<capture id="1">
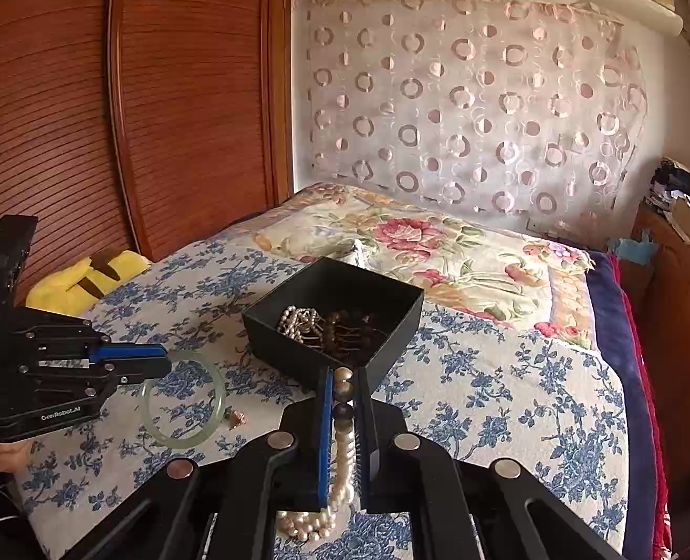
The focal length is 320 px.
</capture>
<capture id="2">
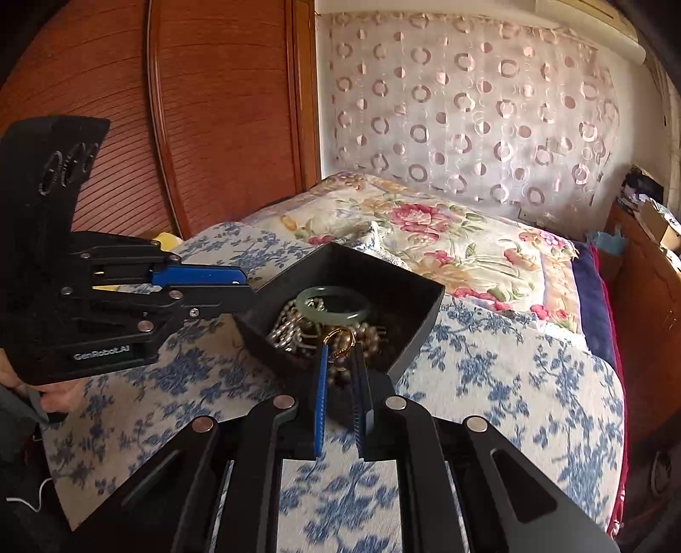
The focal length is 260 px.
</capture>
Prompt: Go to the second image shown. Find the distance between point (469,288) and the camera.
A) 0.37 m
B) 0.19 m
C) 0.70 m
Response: C

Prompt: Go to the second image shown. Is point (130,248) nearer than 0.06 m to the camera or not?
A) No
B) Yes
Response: A

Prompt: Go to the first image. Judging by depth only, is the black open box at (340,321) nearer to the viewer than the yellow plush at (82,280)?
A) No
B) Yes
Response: B

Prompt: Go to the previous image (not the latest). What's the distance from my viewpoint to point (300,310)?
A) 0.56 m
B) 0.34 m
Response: B

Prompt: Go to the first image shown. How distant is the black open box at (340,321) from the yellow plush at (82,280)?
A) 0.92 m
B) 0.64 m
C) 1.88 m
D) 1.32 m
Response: B

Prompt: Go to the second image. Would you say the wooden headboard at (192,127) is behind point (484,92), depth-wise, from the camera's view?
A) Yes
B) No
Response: B

